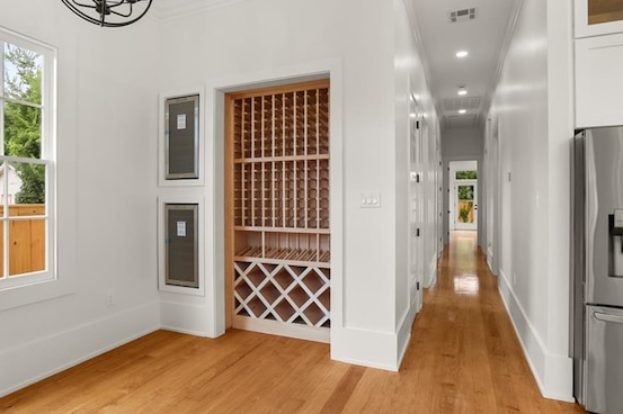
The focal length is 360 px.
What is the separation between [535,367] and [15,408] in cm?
330

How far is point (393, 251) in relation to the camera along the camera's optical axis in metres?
2.58

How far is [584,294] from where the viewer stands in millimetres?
2042

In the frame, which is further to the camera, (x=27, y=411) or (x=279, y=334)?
(x=279, y=334)

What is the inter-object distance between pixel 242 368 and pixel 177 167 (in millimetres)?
1862

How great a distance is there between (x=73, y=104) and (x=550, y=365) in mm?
3738

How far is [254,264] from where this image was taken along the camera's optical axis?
3382 mm

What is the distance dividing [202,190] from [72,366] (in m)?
1.64

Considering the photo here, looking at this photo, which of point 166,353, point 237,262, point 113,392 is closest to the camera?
point 113,392

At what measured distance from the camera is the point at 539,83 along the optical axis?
2.44 metres

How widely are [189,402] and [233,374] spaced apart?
391 mm

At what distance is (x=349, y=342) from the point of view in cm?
271

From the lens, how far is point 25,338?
2439mm

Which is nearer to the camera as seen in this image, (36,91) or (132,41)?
(36,91)

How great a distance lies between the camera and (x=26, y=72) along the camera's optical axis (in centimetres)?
251

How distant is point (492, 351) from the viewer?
2.89 metres

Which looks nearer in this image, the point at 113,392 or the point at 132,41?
the point at 113,392

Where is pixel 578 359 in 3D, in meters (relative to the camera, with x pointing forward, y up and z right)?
(2.10, -0.89, 1.56)

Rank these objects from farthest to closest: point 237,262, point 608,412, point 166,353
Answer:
point 237,262
point 166,353
point 608,412

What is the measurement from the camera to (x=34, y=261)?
8.39 ft

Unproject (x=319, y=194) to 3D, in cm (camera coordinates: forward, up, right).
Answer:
(317, 12, 7)

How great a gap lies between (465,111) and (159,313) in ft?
22.5

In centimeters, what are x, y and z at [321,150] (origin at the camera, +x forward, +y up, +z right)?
(321, 51, 9)
